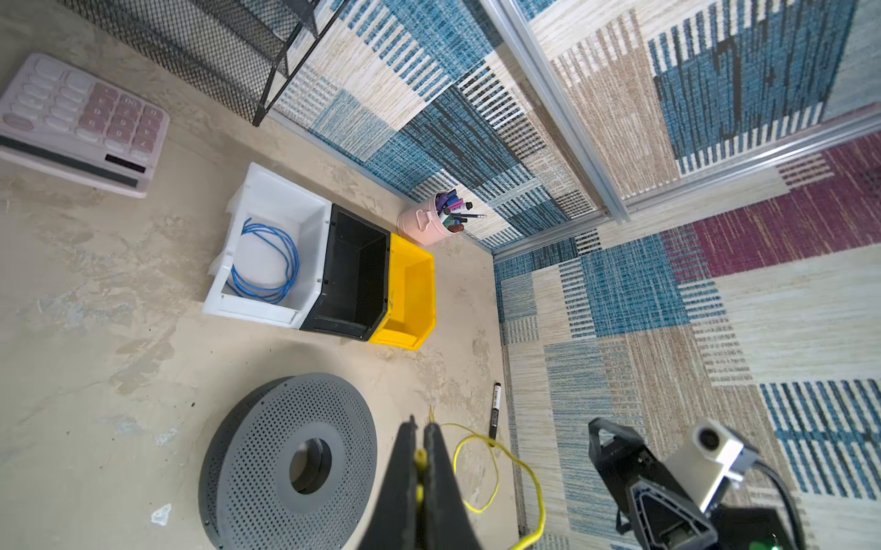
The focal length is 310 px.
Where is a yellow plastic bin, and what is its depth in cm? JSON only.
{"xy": [408, 321], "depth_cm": 63.2}
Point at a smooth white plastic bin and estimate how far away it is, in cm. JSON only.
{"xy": [270, 199], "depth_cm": 45.4}
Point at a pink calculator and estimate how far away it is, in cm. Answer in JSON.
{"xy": [80, 130], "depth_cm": 33.1}
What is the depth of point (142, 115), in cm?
38.4
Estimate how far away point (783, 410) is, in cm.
54.8
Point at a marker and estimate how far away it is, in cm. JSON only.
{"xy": [497, 388], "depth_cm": 81.8}
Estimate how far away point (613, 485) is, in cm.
36.7
